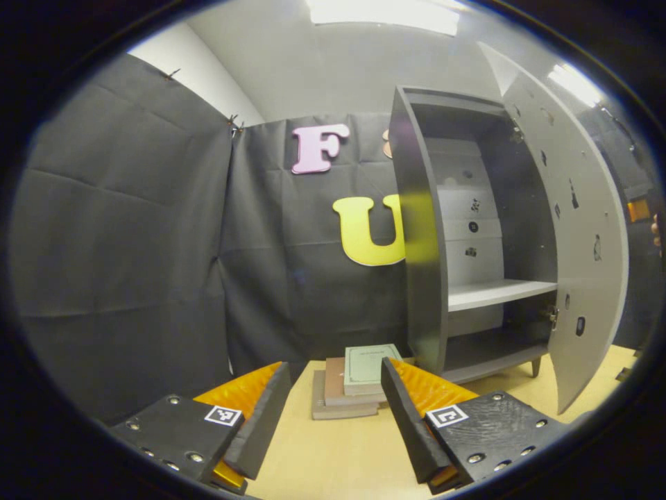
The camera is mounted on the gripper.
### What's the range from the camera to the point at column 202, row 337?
0.694 m

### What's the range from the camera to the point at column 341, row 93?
1.907 m

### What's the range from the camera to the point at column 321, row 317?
0.876 m

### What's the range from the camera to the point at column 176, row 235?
0.677 m

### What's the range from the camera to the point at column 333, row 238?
0.908 m

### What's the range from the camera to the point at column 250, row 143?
1.030 m

